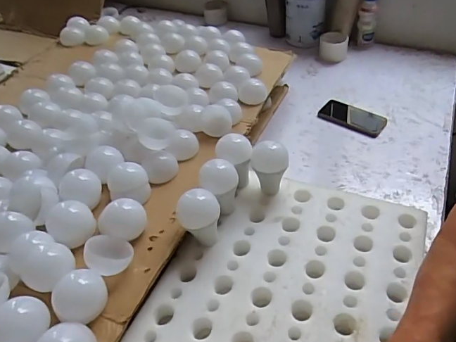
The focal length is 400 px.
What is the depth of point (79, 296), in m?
0.508
